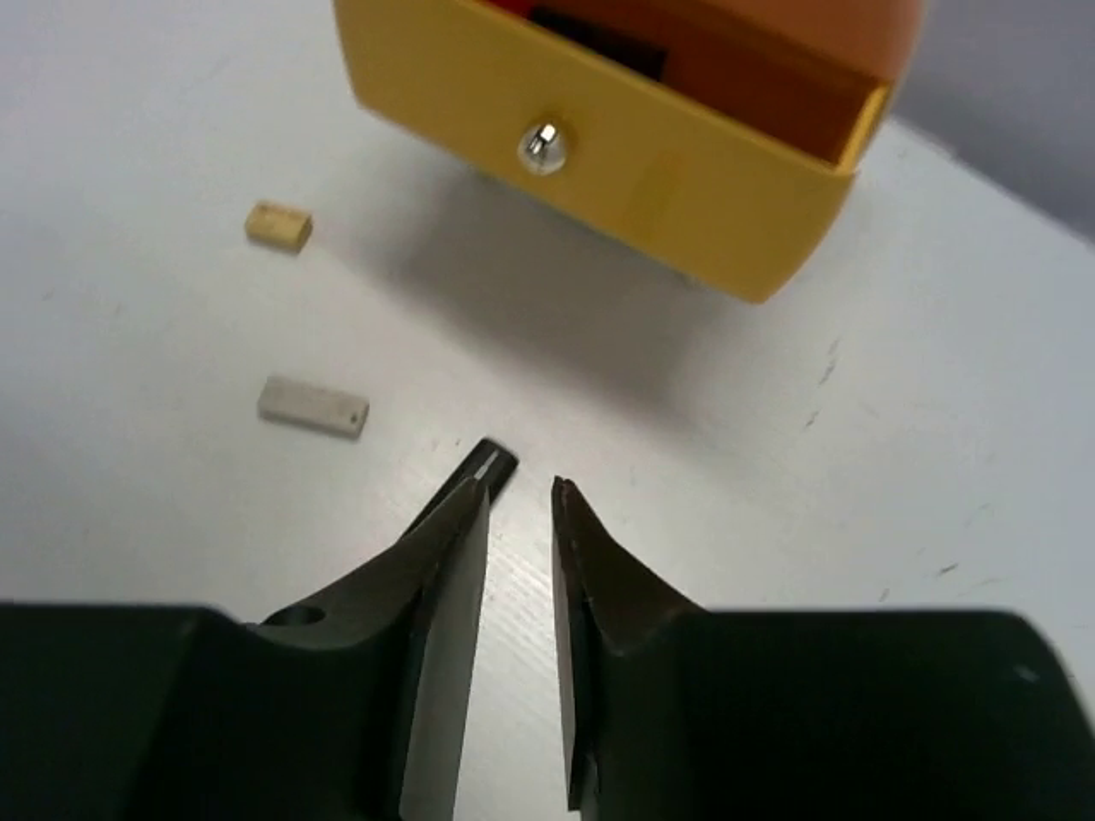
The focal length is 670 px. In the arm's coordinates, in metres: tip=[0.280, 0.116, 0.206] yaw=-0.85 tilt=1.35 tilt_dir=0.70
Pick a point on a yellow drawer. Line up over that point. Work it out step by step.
Yellow drawer: pixel (724, 204)
Spot straight below the gripper: (490, 633)
Offset right in the picture: about 0.079 m
Offset up in the picture: about 0.140 m
Picture right, in the arm's axes = (cos(yaw), sin(yaw)) = (cos(-0.85), sin(-0.85)) = (0.660, -0.751)
Picture up, in the arm's axes = (-sin(yaw), cos(yaw)) = (0.751, 0.660)
Move = offset right * picture right + offset up * picture up = 0.079 * (0.660, -0.751) + 0.140 * (0.751, 0.660) = (0.157, 0.033) m
Target = tip + move = (0.280, 0.116) + (0.157, 0.033) = (0.437, 0.149) m
Length of the move = sqrt(0.157^2 + 0.033^2) = 0.160 m
Lined up to begin with (within 0.02 m)? 0.160 >= 0.02, so no
